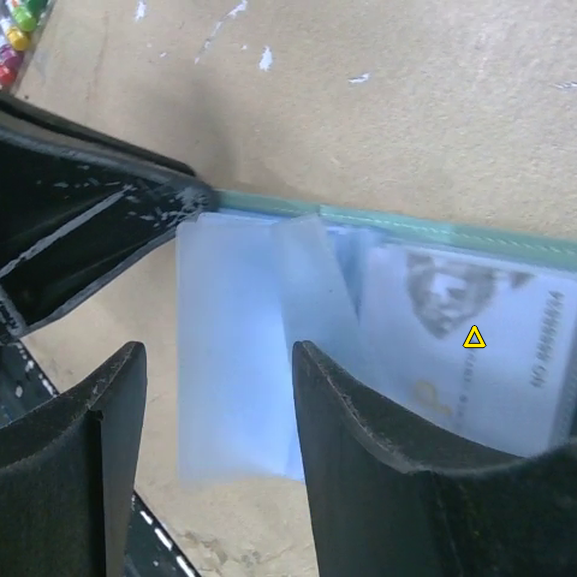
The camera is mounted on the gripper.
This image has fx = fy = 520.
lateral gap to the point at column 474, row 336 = Right 7.0 cm
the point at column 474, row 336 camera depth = 14.1 cm
